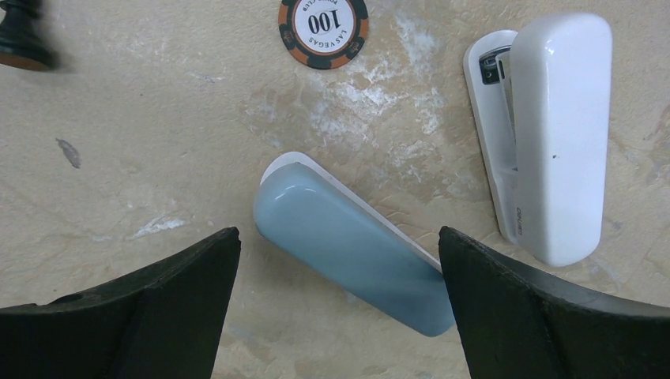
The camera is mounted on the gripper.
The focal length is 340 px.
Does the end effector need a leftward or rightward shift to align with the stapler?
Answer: Right.
